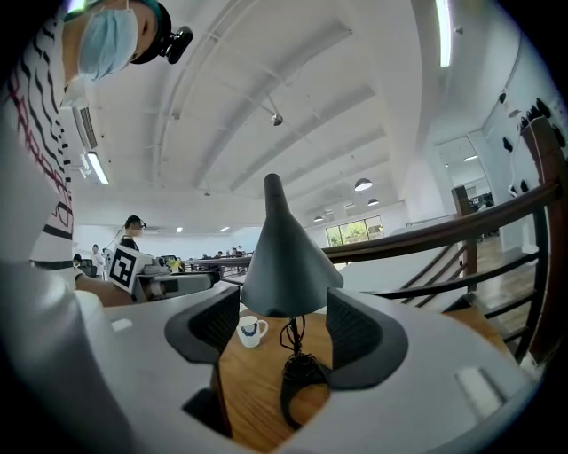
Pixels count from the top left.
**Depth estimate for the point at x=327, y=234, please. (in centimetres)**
664.0

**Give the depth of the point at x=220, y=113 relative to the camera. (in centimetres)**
212.2

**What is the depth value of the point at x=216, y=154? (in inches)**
124.0

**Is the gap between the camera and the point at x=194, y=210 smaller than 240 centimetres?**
No

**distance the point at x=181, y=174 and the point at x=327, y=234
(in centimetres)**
665.8

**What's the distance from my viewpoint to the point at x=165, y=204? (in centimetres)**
397.4

